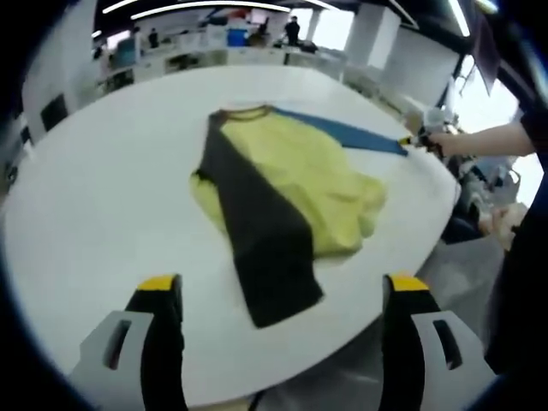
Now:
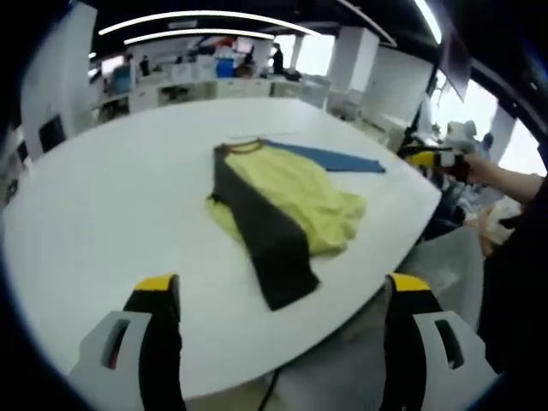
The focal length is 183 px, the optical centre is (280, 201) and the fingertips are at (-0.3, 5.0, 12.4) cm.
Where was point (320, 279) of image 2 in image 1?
[324, 290]
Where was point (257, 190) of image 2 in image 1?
[254, 166]
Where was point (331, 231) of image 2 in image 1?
[344, 225]
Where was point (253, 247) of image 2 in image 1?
[237, 242]
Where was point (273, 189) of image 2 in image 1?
[274, 166]
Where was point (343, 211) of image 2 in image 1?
[360, 200]
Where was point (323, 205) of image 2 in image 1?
[335, 191]
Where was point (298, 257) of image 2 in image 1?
[298, 259]
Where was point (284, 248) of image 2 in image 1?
[278, 245]
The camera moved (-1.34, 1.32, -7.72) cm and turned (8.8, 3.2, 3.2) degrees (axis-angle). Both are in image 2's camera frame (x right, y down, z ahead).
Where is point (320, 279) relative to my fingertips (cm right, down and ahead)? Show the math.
Same point in image 1: (324, 290)
Lens distortion: noticeable, but triangulation still works here
Corrected for the turn = (324, 290) rotated by (-8.8, -3.2, -3.2) degrees = (323, 324)
Disparity in y = 324 − 279 = 45 px
Pixels from centre = 324 − 201 = 123 px
Depth = (focal length × move down − pixels from centre × move ahead) / disparity = (183 × 1.32 − 123 × (-7.72)) / 45 = (241.56 − (-949.56)) / 45 = 1191.12 / 45 = 26.5 cm
Right of the camera ≈ 6.2 cm
Down from the camera ≈ 12.3 cm
Offset = (right, down, depth) − fingertips = (6.2, 12.3, 26.5) − (-0.3, 5.0, 12.4) = (6.5, 7.3, 14.1) cm
Between the fingers? no
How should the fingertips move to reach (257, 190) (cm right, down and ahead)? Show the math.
Same point in image 1: (254, 166)
Lens distortion: small
Corrected for the turn = (254, 166) rotated by (-8.8, -3.2, -3.2) degrees = (243, 196)
Disparity in x = 243 − 257 = -14 px
Pixels from centre = 243 − 280 = -37 px
Depth = (focal length × move right − pixels from centre × move ahead) / disparity = (183 × (-1.34) − (-37) × (-7.72)) / (-14) = (-245.22 − 285.64) / (-14) = -530.86 / (-14) = 37.9 cm
Right of the camera = (x − centre x) × depth / focal length = (257 − 280) × 37.9 / 183 = -4.8 cm
Down from the camera = (y − centre y) × depth / focal length = (190 − 201) × 37.9 / 183 = -2.3 cm
Offset = (right, down, depth) − fingertips = (-4.8, -2.3, 37.9) − (-0.3, 5.0, 12.4) = (-4.5, -7.3, 25.5) cm
Between the fingers? no
